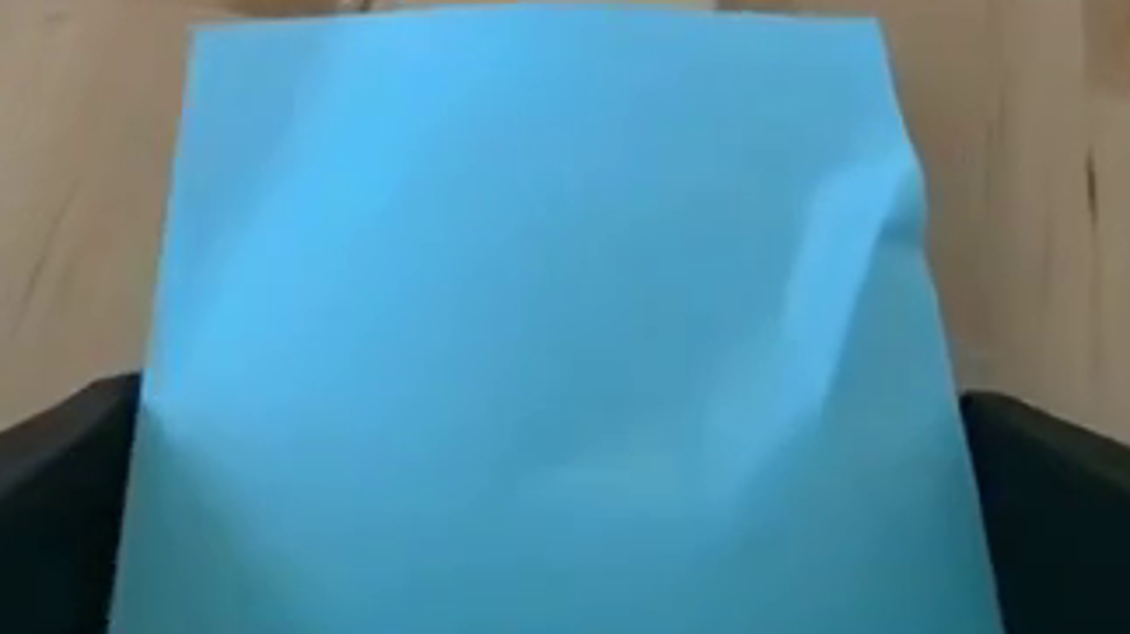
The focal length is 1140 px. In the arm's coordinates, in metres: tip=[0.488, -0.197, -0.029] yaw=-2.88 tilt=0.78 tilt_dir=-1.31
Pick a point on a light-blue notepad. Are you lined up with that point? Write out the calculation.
Light-blue notepad: at (533, 313)
Where the gripper would land if it went straight down: (574, 451)
Gap right in the image ≈ -0.004 m
Gap up in the image ≈ 0.007 m
Image right, in the arm's axes = (cos(yaw), sin(yaw)) = (cos(-2.88), sin(-2.88)) = (-0.966, -0.259)
Image up, in the arm's axes = (-sin(yaw), cos(yaw)) = (0.259, -0.966)
Move = gap right * image right + gap up * image up = -0.004 * (-0.966, -0.259) + 0.007 * (0.259, -0.966) = (0.006, -0.006) m
New position = tip + move = (0.488, -0.197) + (0.006, -0.006) = (0.494, -0.203) m
Distance to move = sqrt(0.006^2 + (-0.006)^2) = 0.008 m
Lined up (within 0.02 m)? 0.008 < 0.02, so yes
